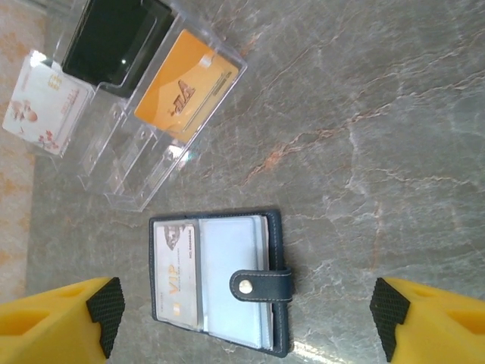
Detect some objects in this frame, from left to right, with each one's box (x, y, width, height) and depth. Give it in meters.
1. white card: [3, 51, 86, 104], 0.276 m
2. clear acrylic display stand: [51, 0, 195, 212], 0.306 m
3. black smartphone: [62, 0, 112, 98], 0.237 m
4. orange card: [134, 30, 105, 113], 0.248 m
5. dark blue card holder: [149, 209, 144, 148], 0.195 m
6. white card: [154, 221, 46, 109], 0.270 m

